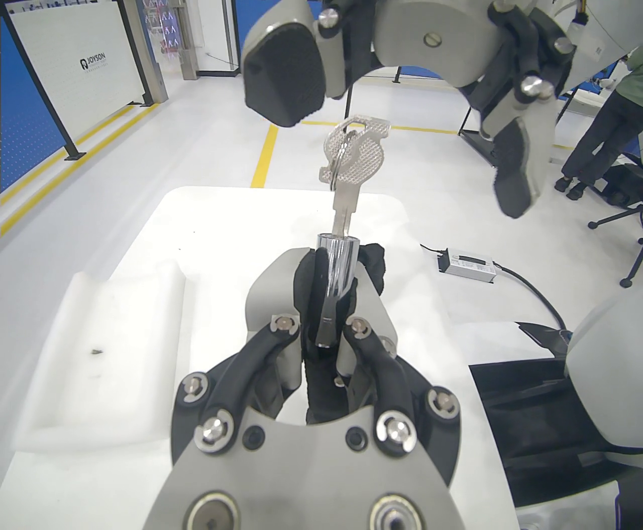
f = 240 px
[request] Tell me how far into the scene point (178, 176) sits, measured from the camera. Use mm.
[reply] 1834mm
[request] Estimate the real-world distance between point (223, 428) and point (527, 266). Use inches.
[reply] 73.2in
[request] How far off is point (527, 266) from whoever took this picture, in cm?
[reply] 136.1cm
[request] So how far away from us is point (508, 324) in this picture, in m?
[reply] 0.725m
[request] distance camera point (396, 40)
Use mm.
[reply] 111mm
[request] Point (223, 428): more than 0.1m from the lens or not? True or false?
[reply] false
